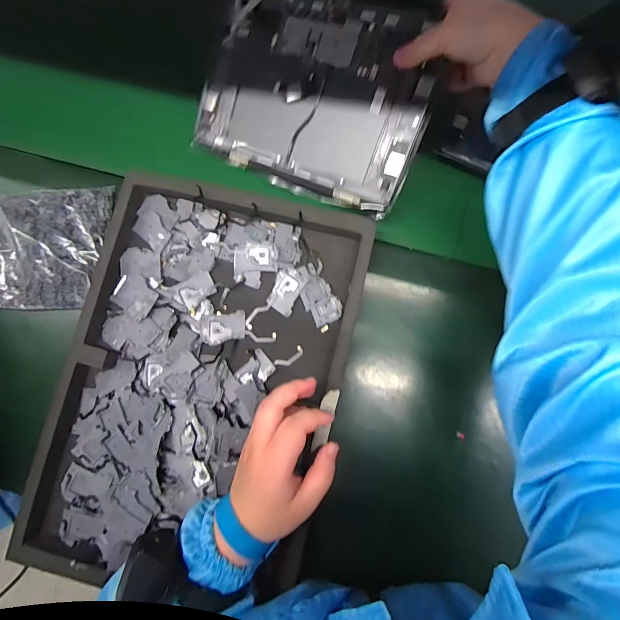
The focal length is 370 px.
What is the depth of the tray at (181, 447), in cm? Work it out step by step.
Opposite edges: (227, 187), (97, 586)
Physical span ≈ 44.0 cm
Span in pixels = √((227 - 97)² + (586 - 187)²) = 420 px
Distance from the camera = focal length × physical span / span in pixels = 370 × 44.0 / 420 = 38.8 cm
